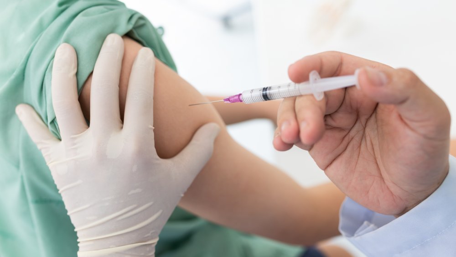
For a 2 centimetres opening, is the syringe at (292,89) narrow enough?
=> yes
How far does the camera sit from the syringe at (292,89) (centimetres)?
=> 27.8 centimetres
